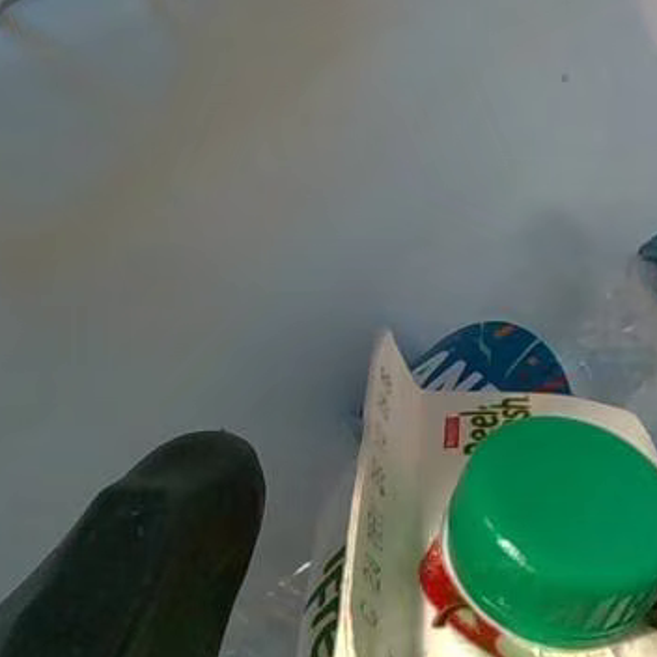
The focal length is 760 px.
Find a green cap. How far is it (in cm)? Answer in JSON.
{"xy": [566, 527], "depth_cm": 8.4}
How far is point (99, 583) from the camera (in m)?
0.064
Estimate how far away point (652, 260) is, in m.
0.218
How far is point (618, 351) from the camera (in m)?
0.214
